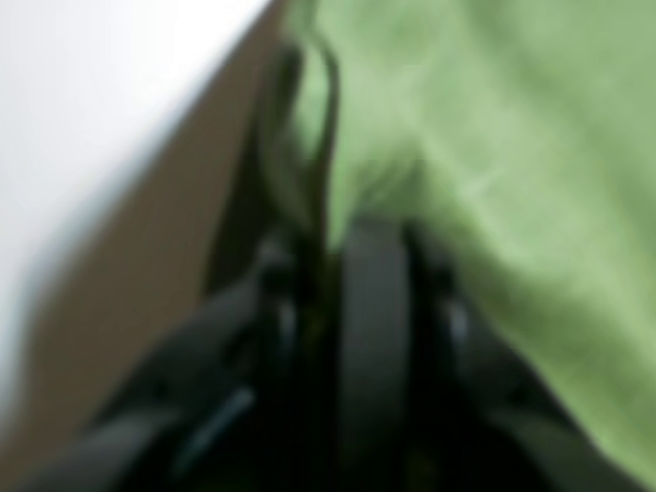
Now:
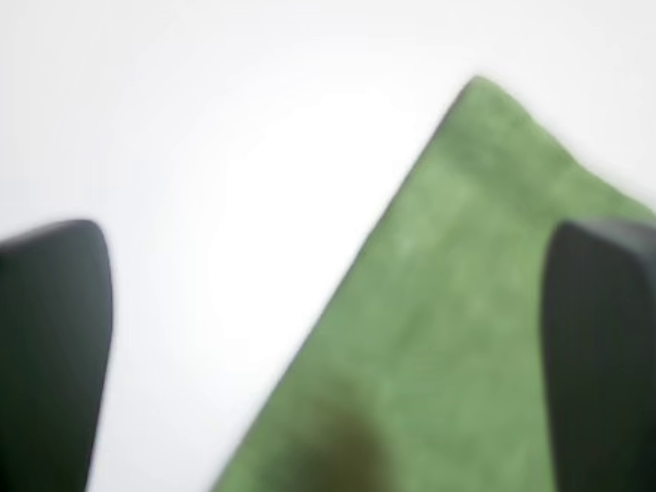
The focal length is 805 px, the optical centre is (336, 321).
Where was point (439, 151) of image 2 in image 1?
out of view
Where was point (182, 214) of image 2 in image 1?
out of view
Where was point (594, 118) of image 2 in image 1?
out of view
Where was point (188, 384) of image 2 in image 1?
out of view
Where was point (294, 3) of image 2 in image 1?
out of view
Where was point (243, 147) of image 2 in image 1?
out of view
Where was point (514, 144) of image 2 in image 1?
out of view
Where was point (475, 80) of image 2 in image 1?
out of view
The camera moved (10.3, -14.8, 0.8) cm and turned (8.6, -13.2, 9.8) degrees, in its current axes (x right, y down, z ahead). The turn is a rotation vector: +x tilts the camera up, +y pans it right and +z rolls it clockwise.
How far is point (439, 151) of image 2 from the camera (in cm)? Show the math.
In image 1: out of view, so can't triangulate
Depth ≈ 21.4 cm
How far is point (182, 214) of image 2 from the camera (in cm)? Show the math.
In image 1: out of view, so can't triangulate
Depth ≈ 19.6 cm
